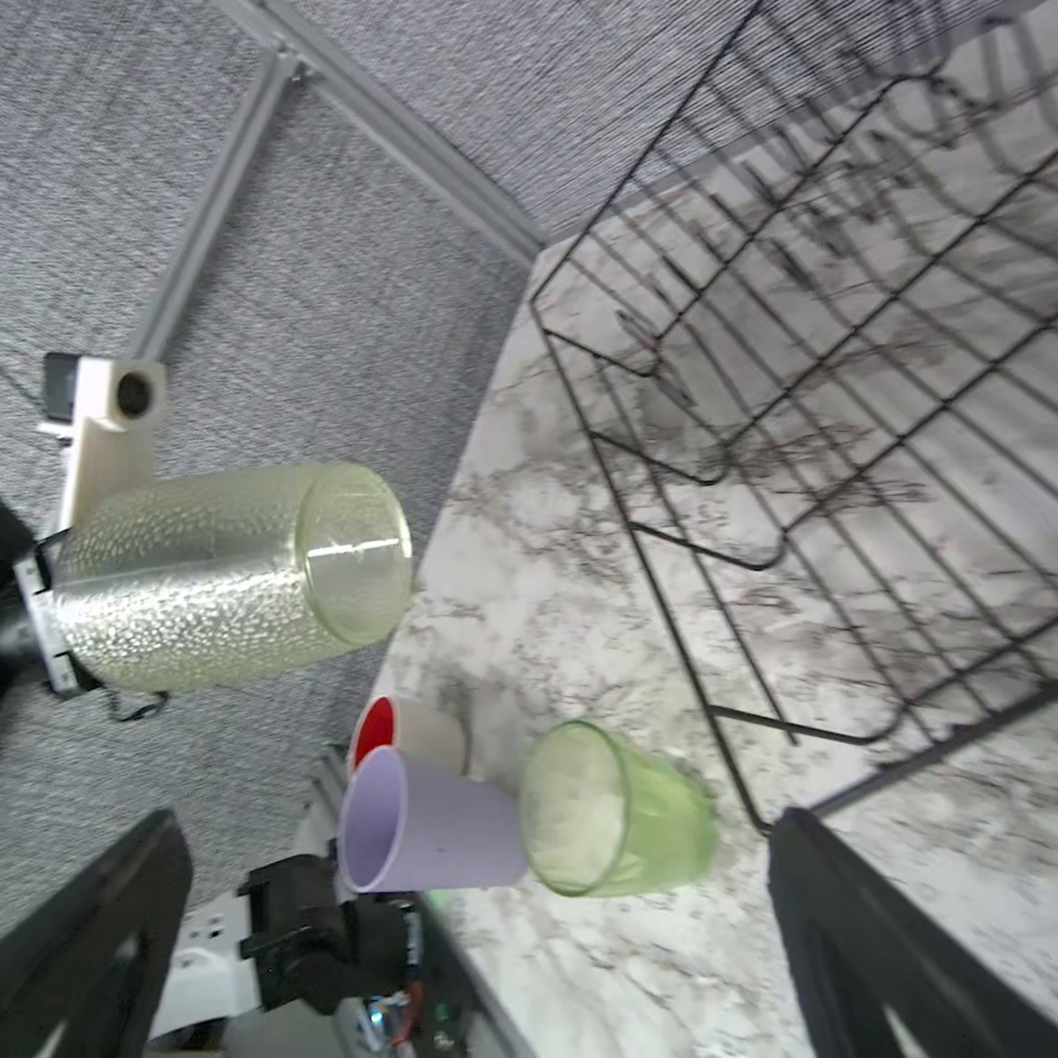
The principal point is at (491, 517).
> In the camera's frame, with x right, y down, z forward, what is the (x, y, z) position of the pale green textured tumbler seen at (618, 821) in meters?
(0.078, 0.158, 0.319)
